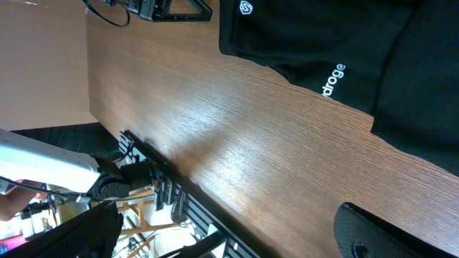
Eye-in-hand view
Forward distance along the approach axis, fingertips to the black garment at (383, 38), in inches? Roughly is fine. 6 inches
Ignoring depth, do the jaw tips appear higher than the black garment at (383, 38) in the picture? no
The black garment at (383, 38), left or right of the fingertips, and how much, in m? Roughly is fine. 0.14 meters right
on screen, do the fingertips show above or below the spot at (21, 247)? above
